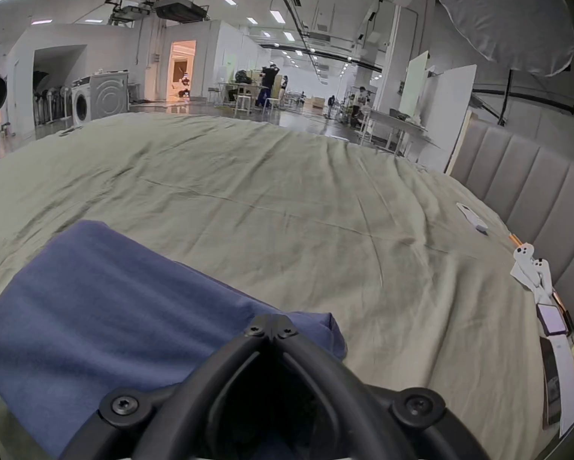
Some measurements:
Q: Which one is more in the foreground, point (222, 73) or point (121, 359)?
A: Point (121, 359).
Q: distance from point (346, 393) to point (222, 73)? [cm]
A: 781.9 centimetres.
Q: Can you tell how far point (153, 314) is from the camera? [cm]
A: 11.7 centimetres.
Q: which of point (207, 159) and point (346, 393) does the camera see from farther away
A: Point (207, 159).
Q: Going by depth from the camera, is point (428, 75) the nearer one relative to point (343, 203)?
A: No.
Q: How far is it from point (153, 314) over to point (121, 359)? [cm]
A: 3.9 centimetres.
